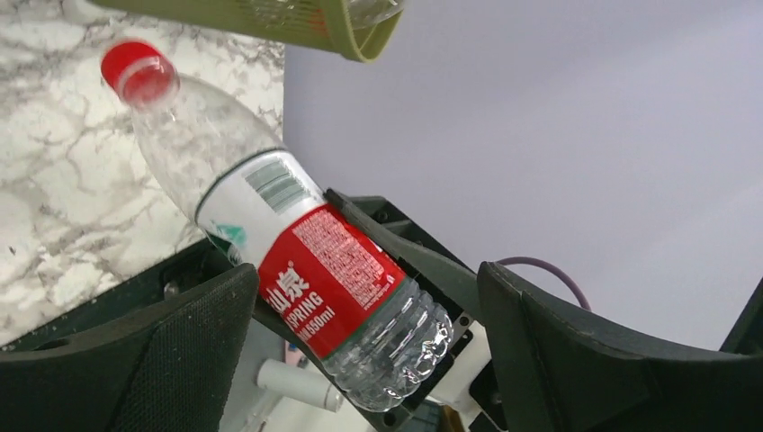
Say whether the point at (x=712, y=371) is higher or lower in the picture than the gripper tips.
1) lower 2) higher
1
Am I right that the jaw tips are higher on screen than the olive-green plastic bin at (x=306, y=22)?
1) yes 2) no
2
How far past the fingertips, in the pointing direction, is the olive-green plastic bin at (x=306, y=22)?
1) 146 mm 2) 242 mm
2
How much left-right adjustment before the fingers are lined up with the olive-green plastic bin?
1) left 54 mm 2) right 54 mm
1
